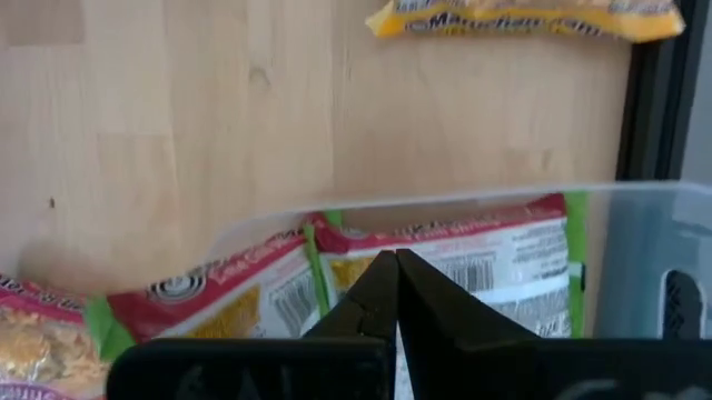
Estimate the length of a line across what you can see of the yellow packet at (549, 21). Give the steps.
True size ~ 14.0 cm
Endpoints: (367, 21), (682, 21)
Size in the image = 682 - 367 = 315 px
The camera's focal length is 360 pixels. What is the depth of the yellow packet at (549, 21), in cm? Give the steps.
Depth = focal length * true size / size in the image = 360 * 14.0 / 315 = 16.0 cm
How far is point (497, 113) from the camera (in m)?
0.197
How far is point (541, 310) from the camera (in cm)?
17.7
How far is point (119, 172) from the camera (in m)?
0.215
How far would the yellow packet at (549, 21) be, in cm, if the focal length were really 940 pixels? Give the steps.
Depth = focal length * true size / size in the image = 940 * 14.0 / 315 = 41.8 cm
